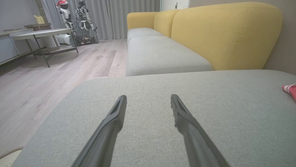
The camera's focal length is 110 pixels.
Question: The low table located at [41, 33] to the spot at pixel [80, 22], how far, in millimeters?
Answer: 1674 millimeters

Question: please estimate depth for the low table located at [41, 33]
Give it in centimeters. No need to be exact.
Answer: 142 centimeters

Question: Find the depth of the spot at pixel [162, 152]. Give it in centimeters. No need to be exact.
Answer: 22 centimeters

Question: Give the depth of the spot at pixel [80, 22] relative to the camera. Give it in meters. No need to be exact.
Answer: 2.78 meters

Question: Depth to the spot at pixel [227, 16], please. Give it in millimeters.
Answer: 639 millimeters

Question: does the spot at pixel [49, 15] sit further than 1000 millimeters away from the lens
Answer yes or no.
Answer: yes

